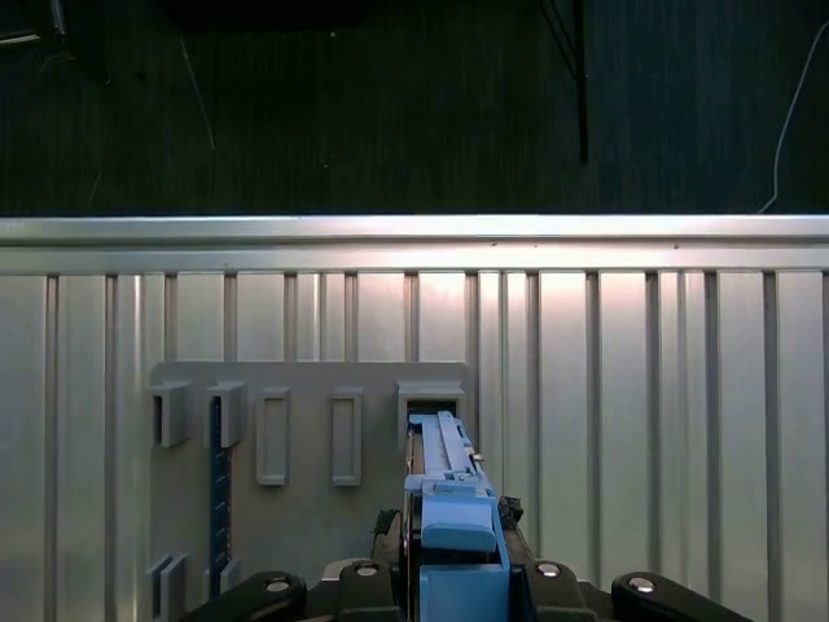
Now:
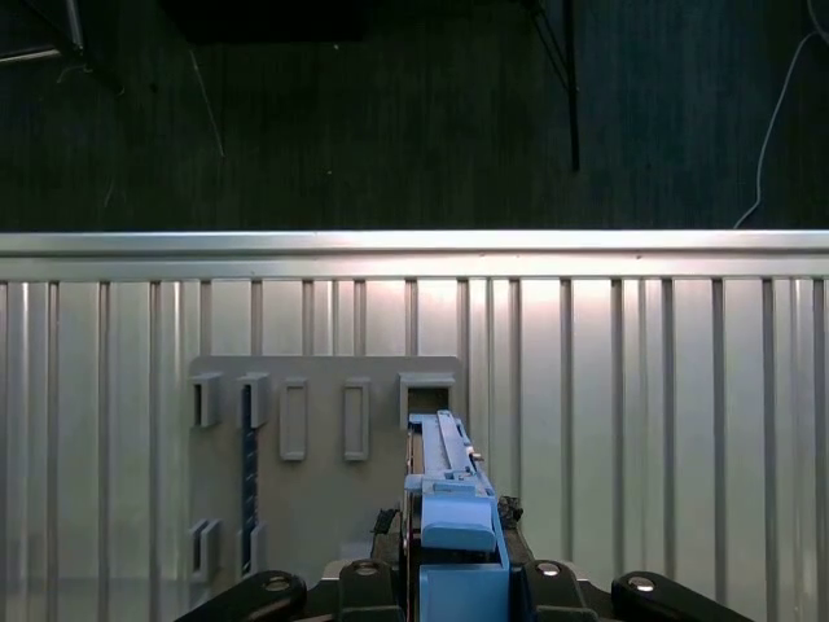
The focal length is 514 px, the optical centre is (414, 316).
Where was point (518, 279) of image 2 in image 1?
[537, 272]
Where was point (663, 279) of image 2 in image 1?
[706, 272]
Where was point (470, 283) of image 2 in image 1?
[481, 276]
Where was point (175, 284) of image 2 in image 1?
[135, 278]
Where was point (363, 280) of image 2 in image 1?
[355, 273]
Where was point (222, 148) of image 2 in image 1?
[213, 140]
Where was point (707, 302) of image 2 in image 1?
[758, 298]
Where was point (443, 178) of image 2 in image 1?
[445, 171]
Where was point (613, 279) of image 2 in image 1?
[647, 272]
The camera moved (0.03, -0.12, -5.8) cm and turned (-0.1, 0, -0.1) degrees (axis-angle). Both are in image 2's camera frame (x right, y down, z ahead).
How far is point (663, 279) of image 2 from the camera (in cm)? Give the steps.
In image 1: (706, 272)
Lens distortion: small
Without the rotation = (706, 272) rotated by (0.1, 0, 0.1) degrees = (706, 272)
Parallax in x = 706 - 663 = 43 px
Pixels from centre = 706 - 414 = 292 px
Depth = (focal length × move right - pixels from centre × move ahead) / parallax = (514 × 0.03 - 292 × (-5.8)) / 43 = (15.42 - (-1693.6)) / 43 = 1709.02 / 43 = 39.7 cm
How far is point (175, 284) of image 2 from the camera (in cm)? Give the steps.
In image 1: (135, 278)
Lens distortion: small
Without the rotation = (135, 278) rotated by (0.1, 0, 0.1) degrees = (135, 277)
Parallax in x = 135 - 175 = -40 px
Pixels from centre = 135 - 414 = -279 px
Depth = (focal length × move right - pixels from centre × move ahead) / parallax = (514 × 0.03 - (-279) × (-5.8)) / (-40) = (15.42 - 1618.2) / (-40) = -1602.78 / (-40) = 40.1 cm
